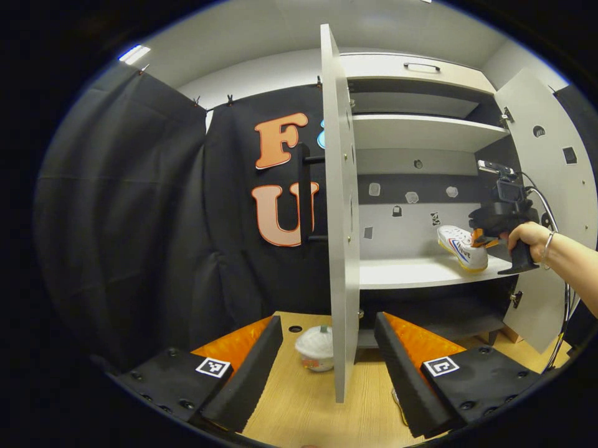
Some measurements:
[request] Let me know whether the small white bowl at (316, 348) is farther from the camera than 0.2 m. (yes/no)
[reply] Yes
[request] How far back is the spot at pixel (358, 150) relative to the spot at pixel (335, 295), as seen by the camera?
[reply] Approx. 0.365 m
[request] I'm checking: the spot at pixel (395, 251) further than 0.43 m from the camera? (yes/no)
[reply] Yes
